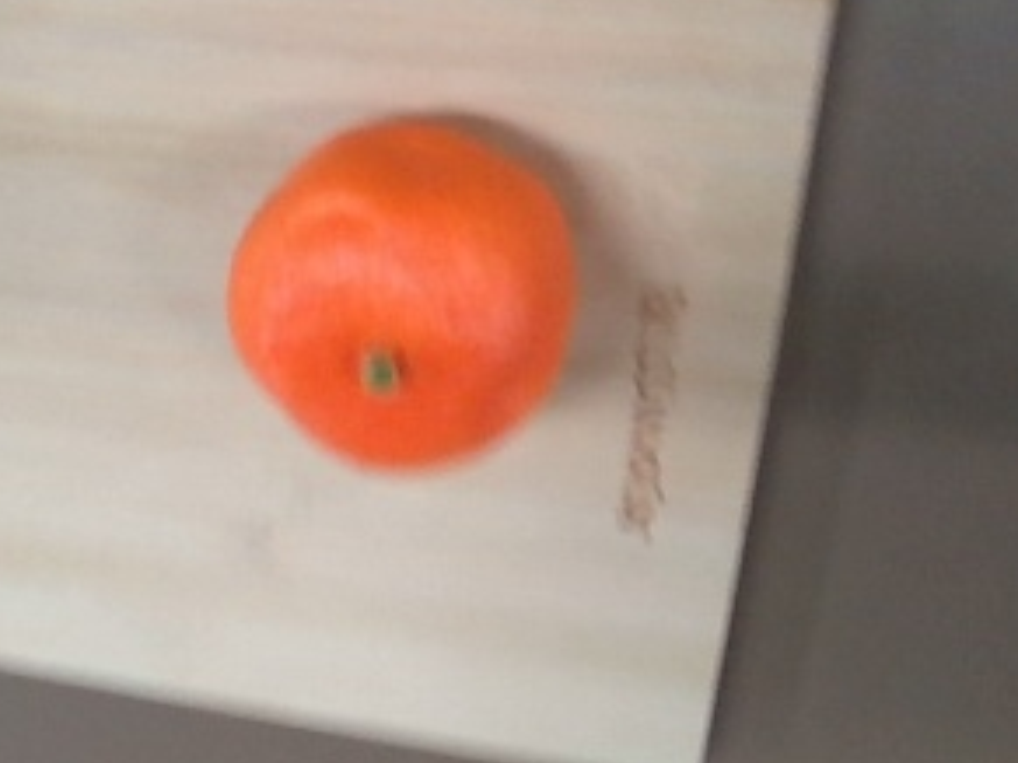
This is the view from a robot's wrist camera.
Prompt: For my lab report, what is the width of the orange, in centimetres?
Response: Somewhere near 7 cm.

